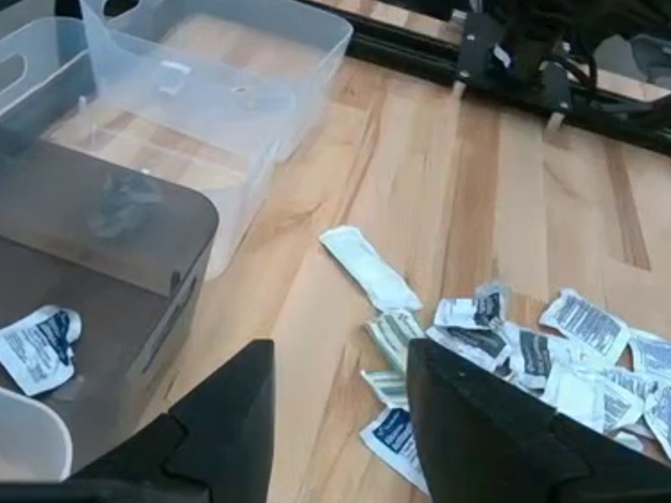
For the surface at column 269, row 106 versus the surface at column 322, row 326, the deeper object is the surface at column 269, row 106.
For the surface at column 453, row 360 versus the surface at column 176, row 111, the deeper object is the surface at column 176, row 111.
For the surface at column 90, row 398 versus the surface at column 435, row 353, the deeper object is the surface at column 90, row 398.
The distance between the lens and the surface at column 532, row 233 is 494 mm.
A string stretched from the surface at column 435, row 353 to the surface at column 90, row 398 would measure 246 mm.
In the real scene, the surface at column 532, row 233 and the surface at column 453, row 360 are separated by 423 mm, point to point.
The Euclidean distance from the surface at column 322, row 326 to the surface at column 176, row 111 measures 230 mm.
